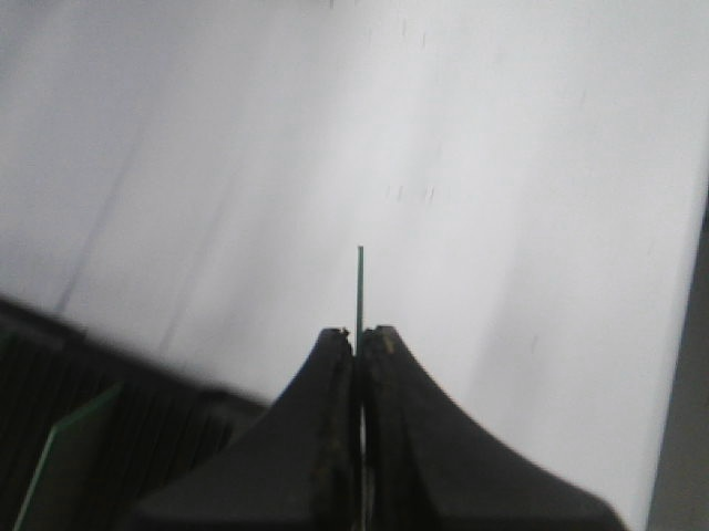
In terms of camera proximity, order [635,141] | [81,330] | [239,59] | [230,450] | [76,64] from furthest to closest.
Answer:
[76,64] > [239,59] > [81,330] > [635,141] > [230,450]

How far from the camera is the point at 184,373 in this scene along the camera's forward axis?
0.931 ft

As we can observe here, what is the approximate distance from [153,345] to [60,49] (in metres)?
0.217

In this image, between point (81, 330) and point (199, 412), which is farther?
point (81, 330)

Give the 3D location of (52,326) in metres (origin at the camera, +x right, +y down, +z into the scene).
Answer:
(-0.167, 0.048, 0.303)

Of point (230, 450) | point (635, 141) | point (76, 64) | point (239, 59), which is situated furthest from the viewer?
point (76, 64)

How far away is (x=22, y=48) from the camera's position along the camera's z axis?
37.2cm

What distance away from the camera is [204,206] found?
31.3 centimetres

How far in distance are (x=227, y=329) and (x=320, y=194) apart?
8.8cm

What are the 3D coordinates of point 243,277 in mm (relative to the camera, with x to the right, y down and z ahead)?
(-61, 20, 295)

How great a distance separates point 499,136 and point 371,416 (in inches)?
8.84

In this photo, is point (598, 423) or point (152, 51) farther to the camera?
point (152, 51)

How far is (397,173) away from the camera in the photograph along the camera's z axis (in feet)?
0.972

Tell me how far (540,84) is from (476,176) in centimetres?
6.2

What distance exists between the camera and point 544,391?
0.822 feet

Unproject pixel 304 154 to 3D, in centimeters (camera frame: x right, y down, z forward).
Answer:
(-2.9, -5.0, 31.0)

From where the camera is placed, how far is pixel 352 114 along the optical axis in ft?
1.022

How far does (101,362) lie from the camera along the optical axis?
272mm

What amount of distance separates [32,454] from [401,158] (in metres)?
0.229

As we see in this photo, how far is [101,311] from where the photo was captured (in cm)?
30.4

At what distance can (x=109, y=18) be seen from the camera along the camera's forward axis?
365 millimetres

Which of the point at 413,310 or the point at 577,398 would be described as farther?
the point at 413,310

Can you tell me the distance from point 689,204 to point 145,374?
0.278 meters
